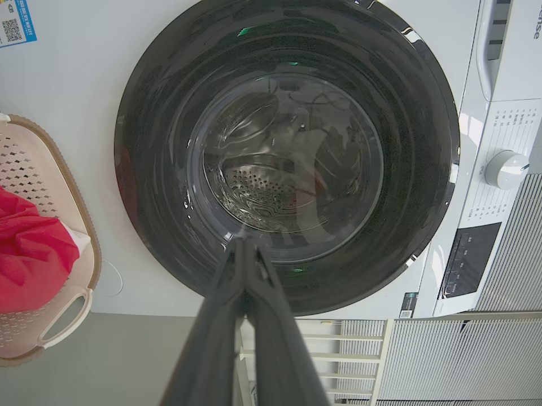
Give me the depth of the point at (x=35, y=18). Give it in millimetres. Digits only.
317
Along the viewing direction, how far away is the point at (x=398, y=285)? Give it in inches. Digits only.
18.7
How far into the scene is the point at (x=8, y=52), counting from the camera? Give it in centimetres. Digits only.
33.5
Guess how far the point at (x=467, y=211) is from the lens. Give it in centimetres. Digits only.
41.2
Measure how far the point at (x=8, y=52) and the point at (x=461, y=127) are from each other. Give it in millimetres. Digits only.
615
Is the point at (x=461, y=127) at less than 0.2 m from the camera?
No
